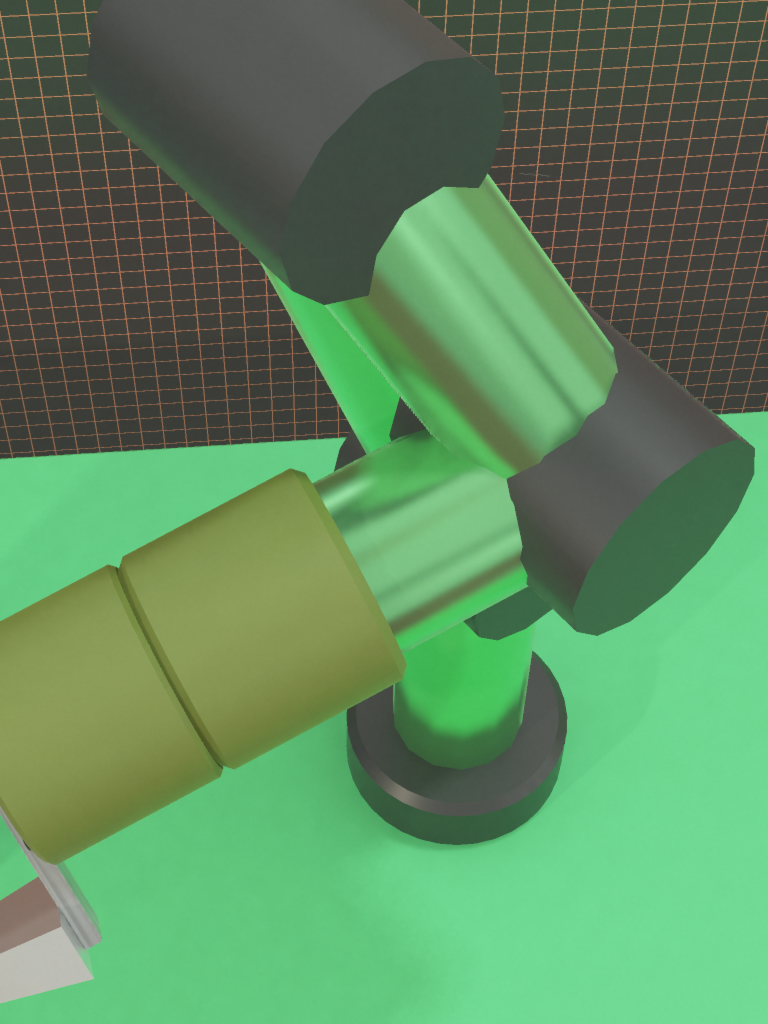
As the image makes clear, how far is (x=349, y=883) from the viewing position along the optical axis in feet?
2.86

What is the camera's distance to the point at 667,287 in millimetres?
1170

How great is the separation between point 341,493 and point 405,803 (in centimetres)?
30.8

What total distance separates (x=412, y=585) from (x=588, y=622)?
0.172 feet

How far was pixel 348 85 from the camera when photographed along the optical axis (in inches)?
18.64

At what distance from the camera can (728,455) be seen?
57.2cm

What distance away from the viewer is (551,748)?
2.854 ft

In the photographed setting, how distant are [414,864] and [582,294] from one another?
40.9cm

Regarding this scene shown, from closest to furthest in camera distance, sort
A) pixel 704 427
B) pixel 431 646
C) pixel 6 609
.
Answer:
pixel 704 427 → pixel 431 646 → pixel 6 609

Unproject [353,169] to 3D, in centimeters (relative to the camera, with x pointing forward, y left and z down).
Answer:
(48.6, 0.7, -8.0)

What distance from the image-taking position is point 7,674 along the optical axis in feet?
1.84

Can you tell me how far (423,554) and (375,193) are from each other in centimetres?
11.3

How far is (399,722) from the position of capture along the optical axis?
86.5 cm

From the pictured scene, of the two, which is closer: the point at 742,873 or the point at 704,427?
the point at 704,427

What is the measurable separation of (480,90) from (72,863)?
1.558ft

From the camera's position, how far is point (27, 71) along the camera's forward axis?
1.00 m

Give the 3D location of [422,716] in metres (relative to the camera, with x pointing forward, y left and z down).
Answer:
(0.839, -0.015, 0.082)

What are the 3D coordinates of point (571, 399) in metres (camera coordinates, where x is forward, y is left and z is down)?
(0.559, -0.050, -0.030)

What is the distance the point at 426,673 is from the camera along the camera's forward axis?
0.81m

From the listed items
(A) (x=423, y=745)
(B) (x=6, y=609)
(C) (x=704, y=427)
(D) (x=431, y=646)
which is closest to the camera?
(C) (x=704, y=427)

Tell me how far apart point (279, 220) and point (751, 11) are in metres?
0.59

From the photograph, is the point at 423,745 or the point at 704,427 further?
the point at 423,745
